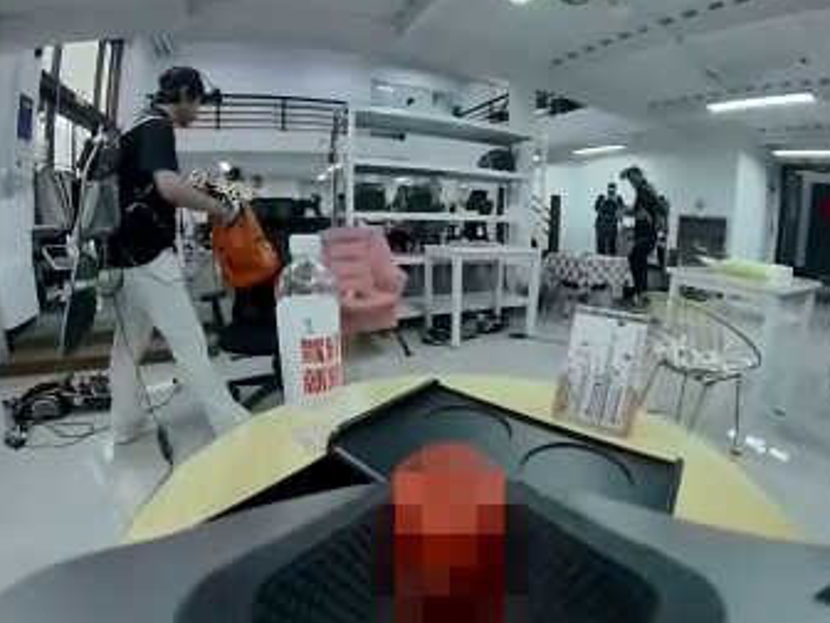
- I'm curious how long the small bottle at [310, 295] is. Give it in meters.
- About 0.18 m
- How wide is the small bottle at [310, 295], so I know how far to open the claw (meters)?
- About 0.06 m
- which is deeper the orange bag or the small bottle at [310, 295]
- The orange bag
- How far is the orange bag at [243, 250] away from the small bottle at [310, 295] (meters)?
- About 1.53 m
